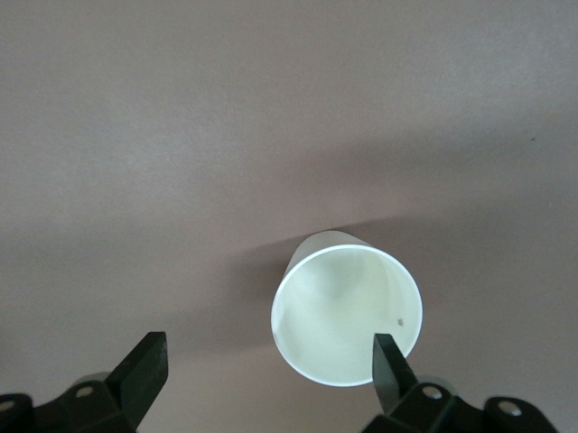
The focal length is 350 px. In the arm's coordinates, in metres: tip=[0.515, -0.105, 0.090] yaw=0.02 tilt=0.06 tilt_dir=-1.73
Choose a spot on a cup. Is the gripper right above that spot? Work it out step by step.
Cup: at (344, 292)
Spot straight below the gripper: (272, 336)
Offset right in the image ≈ 0.048 m
Offset up in the image ≈ -0.007 m, after correcting for the viewing angle (in raw pixels, the point is above the landing spot)
Image right, in the arm's axes = (cos(yaw), sin(yaw)) = (cos(0.02), sin(0.02)) = (1.000, 0.020)
Image up, in the arm's axes = (-sin(yaw), cos(yaw)) = (-0.020, 1.000)
Move = offset right × image right + offset up × image up = 0.048 × (1.000, 0.020) + (-0.007) × (-0.020, 1.000) = (0.048, -0.006) m
Goal = tip + move = (0.515, -0.105) + (0.048, -0.006) = (0.563, -0.111) m
Length of the move = √(0.048² + (-0.006)²) = 0.048 m
Lined up (within 0.02 m)? 0.048 ≥ 0.02, so no
